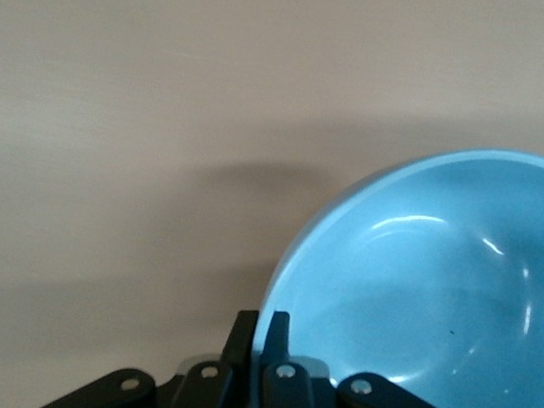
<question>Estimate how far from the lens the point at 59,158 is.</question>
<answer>0.207 metres.</answer>
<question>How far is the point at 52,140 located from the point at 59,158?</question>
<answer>0.009 metres.</answer>
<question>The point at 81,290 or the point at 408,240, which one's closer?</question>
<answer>The point at 408,240.</answer>
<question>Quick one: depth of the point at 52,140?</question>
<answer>0.206 metres.</answer>
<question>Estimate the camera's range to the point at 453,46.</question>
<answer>0.217 metres.</answer>
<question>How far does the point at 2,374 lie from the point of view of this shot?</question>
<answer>0.219 metres.</answer>
